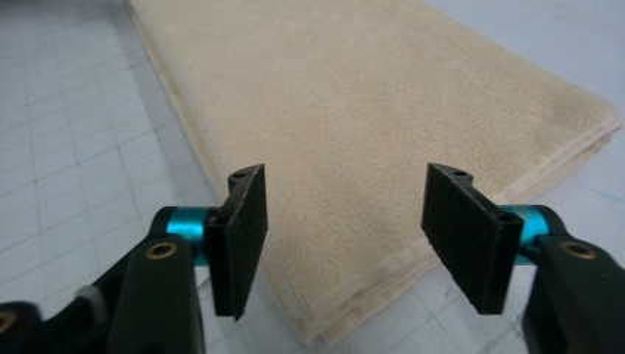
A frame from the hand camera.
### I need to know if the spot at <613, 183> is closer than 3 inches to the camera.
no

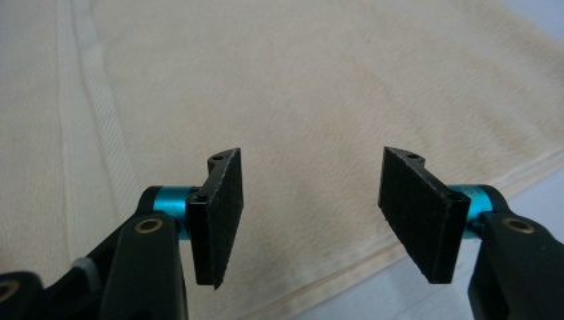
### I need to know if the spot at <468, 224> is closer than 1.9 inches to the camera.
no

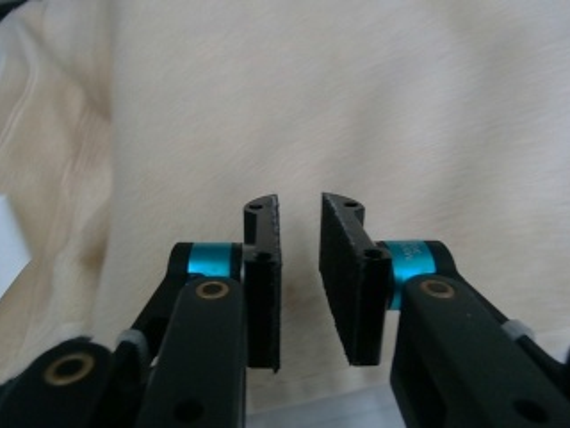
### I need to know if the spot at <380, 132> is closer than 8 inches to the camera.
yes

